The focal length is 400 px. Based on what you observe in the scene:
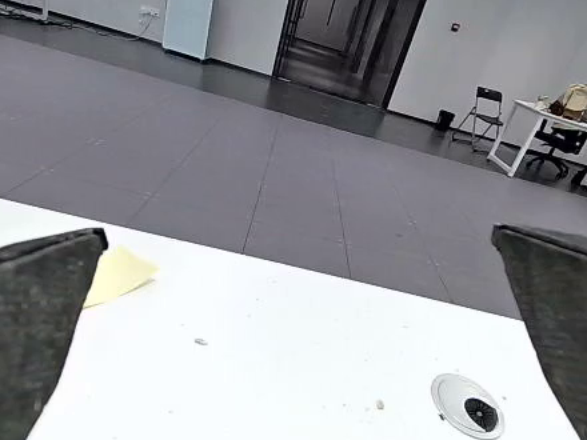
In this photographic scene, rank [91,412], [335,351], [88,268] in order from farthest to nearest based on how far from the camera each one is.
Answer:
[335,351], [91,412], [88,268]

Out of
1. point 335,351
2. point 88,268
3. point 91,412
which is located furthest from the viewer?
point 335,351

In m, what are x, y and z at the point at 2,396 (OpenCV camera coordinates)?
(-0.046, 0.028, 0.068)

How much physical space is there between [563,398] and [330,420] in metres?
0.238

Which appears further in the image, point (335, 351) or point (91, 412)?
point (335, 351)

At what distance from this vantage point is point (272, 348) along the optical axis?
0.329 m

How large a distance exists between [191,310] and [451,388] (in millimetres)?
230

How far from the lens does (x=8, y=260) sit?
7.0cm

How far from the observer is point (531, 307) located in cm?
8.1

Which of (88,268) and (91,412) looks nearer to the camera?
(88,268)

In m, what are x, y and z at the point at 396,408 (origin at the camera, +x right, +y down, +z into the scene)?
(0.079, 0.144, 0.303)

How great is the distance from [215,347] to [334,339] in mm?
102

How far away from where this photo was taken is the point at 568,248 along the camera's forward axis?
0.070 metres

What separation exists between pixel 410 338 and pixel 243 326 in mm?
158

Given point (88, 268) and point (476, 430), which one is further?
point (476, 430)

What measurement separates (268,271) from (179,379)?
0.153m

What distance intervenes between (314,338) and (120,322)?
0.507ft

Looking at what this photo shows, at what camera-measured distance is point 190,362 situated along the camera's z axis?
0.302 m

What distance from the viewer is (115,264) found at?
37.4cm

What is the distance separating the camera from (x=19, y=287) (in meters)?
0.072

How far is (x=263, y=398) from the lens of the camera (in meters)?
0.288

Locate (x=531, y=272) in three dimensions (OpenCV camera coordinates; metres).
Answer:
(0.049, 0.011, 0.080)

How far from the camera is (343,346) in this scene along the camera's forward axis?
349 millimetres
